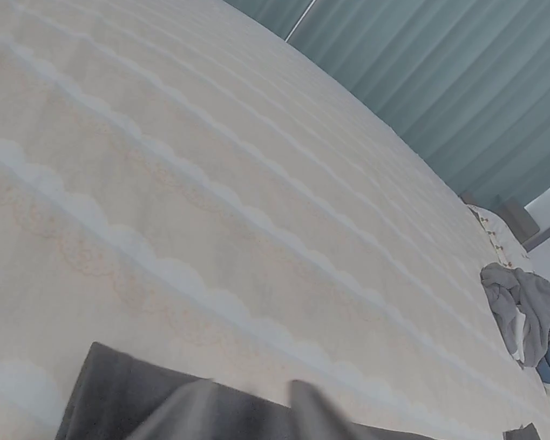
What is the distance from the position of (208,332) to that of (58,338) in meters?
0.064

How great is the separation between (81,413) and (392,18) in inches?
66.12

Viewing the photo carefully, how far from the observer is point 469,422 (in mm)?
200

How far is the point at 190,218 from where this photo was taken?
0.516ft

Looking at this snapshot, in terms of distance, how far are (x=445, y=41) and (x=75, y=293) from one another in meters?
1.720

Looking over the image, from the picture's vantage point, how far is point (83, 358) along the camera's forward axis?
0.080 m

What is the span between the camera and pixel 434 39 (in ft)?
3.885

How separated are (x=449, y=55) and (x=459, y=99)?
234 millimetres

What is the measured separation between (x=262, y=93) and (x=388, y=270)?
0.276 metres

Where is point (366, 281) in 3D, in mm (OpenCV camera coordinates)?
(78, 51, 229)

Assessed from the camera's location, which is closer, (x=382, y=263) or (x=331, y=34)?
(x=382, y=263)

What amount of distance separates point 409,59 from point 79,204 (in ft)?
5.296

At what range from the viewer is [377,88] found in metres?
1.375

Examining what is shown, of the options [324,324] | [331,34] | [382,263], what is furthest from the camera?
[331,34]

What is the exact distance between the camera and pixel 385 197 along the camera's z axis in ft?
1.323

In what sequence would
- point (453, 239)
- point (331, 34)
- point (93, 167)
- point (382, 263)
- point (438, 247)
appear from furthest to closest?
point (331, 34), point (453, 239), point (438, 247), point (382, 263), point (93, 167)

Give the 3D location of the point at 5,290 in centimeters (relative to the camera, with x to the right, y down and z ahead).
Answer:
(-10.2, 2.5, 7.5)

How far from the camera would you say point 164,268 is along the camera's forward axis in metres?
0.127

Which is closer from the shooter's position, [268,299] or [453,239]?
[268,299]

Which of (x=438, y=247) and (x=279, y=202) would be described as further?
(x=438, y=247)

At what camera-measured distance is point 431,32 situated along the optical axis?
117.2 cm

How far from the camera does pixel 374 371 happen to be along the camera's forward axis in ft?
0.554

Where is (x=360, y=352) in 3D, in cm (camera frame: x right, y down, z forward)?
(5.9, 8.8, 17.3)
